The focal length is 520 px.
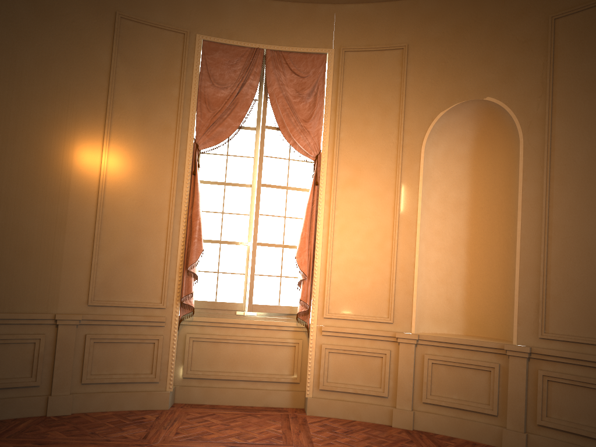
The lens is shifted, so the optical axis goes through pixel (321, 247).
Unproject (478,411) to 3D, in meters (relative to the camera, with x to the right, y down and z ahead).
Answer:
(1.39, 1.45, 4.58)

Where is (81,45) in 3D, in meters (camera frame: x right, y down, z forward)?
(-2.23, -1.87, 4.79)

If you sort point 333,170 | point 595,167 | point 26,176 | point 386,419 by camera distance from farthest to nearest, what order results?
point 333,170 → point 386,419 → point 26,176 → point 595,167

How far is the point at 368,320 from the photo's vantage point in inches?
201

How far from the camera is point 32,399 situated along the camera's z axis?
4463 mm

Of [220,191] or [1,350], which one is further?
[220,191]

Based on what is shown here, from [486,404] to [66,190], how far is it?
4.23 meters

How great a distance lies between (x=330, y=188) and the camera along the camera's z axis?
17.4ft

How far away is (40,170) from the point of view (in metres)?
4.56

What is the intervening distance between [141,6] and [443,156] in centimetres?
336

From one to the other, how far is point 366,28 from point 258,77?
4.08 feet

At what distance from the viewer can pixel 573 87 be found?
4.35 meters

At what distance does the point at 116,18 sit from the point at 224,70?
1.10m

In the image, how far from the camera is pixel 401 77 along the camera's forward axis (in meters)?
5.23

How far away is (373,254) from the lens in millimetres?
5157

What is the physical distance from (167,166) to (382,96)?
2278mm

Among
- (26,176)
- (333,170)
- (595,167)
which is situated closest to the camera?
(595,167)

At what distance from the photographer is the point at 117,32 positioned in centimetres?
495

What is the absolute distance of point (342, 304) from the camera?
5.18 m

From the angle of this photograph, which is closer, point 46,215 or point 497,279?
point 46,215

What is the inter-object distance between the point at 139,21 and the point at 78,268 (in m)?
2.46

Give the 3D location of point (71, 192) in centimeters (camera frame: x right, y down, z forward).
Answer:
(-228, -50, 470)

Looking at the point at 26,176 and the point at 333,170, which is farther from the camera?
the point at 333,170
